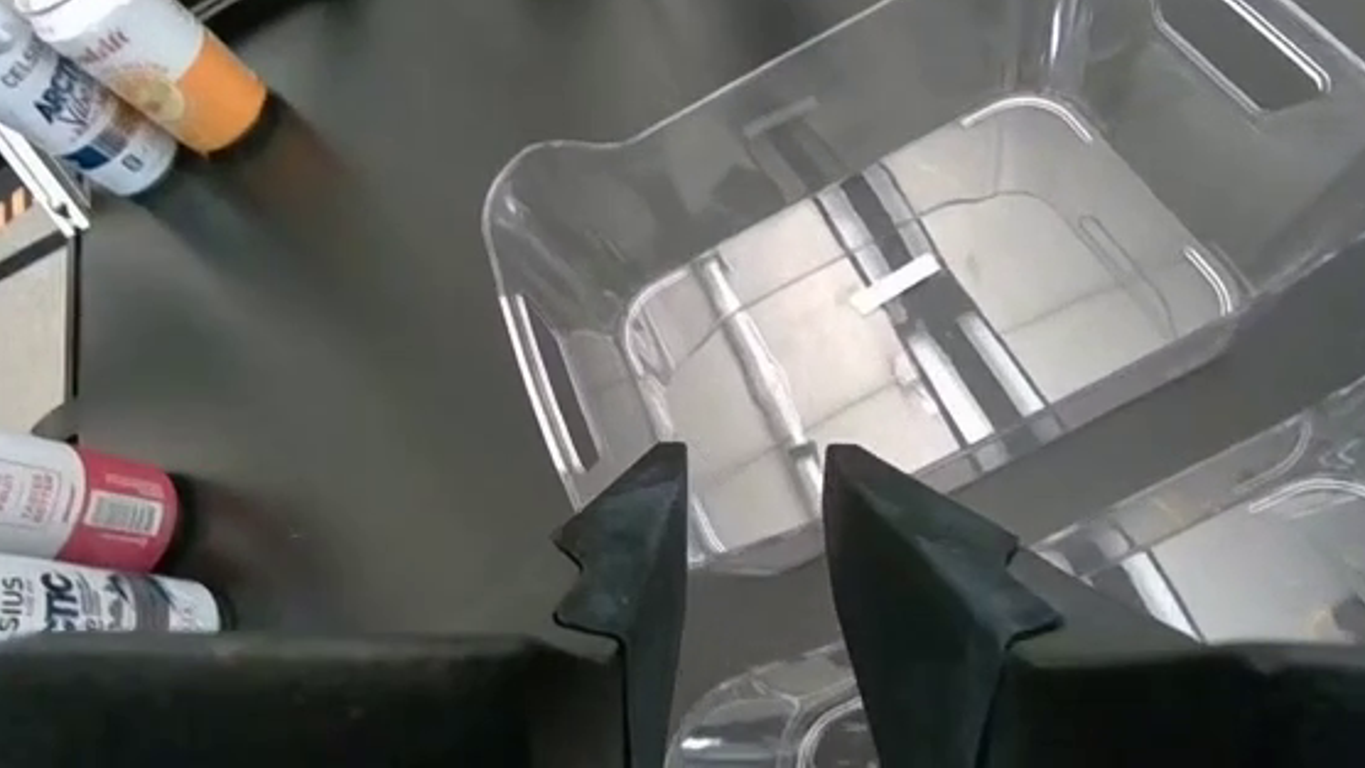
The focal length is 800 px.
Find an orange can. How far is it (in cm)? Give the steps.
Pixel: (99, 8)
Opposite edges: (111, 87), (175, 0)
Span in the image = sqrt((175 - 111)**2 + (87 - 0)**2) = 108 px
Physical span ~ 6.3 cm
Distance = focal length * physical span / span in the image = 800 * 6.3 / 108 = 46.7 cm
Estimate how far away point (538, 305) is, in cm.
30.4
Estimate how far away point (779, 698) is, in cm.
30.0
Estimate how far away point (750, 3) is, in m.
0.442
